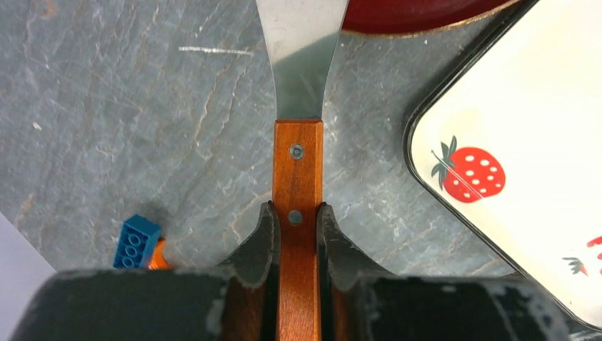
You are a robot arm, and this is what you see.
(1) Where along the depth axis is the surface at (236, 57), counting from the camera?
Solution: 26.6 centimetres
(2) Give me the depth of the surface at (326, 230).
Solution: 10.7 centimetres
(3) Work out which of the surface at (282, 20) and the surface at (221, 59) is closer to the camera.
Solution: the surface at (282, 20)
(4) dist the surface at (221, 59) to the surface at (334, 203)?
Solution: 16.4 centimetres
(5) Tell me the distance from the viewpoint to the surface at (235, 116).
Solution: 28.4 centimetres
